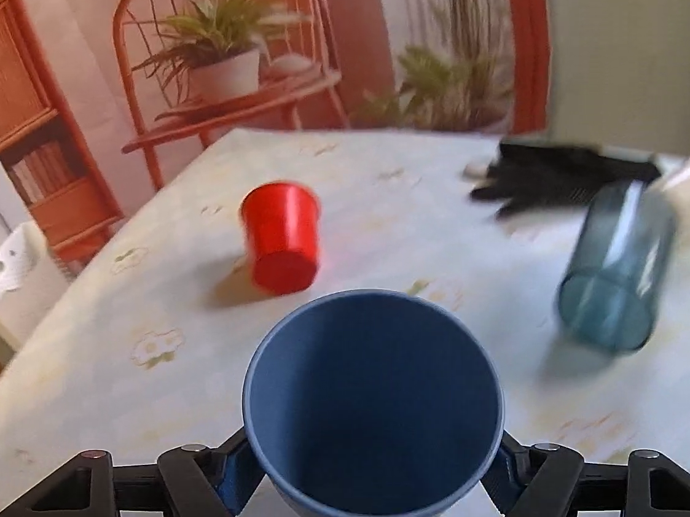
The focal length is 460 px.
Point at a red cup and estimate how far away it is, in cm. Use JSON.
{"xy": [281, 214], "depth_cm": 32.2}
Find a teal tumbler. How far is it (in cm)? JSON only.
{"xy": [612, 283], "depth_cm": 22.3}
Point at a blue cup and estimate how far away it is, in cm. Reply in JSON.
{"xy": [373, 400], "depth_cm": 14.7}
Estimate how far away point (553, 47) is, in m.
1.05
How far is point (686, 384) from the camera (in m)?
0.23
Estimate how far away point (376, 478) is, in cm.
16.1
